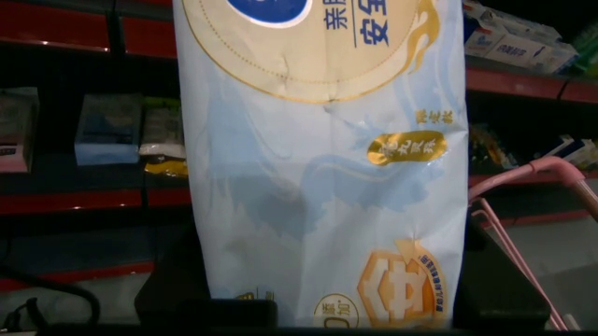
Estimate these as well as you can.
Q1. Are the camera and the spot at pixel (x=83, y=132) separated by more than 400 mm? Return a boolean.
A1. true

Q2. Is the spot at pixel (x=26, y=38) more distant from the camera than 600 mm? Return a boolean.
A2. false

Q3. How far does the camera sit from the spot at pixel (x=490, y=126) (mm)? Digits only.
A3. 1215

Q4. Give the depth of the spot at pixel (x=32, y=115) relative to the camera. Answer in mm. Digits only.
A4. 631

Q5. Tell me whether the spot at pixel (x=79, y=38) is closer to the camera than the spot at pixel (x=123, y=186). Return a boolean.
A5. true

